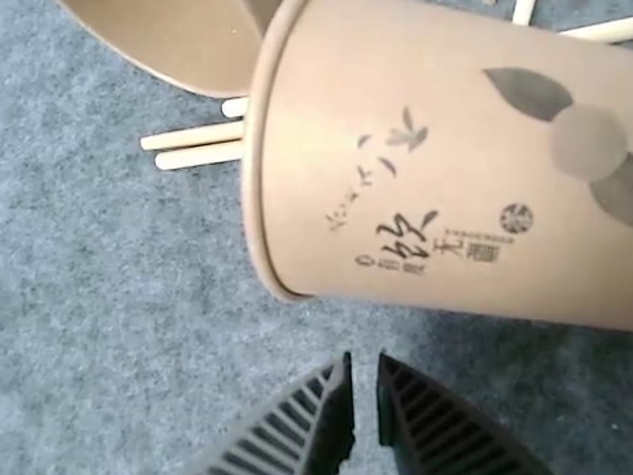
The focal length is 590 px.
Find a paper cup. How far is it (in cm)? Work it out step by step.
Location: (506, 199)
Opposite edges: (478, 312), (525, 28)
Size in pixels = √((525 - 478)² + (312 - 28)²) = 288 px
Actual size ≈ 4.9 cm
Distance = focal length · actual size / size in pixels = 590 · 4.9 / 288 = 10.0 cm
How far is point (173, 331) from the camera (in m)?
0.169
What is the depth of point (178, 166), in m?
0.180
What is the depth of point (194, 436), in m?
0.159
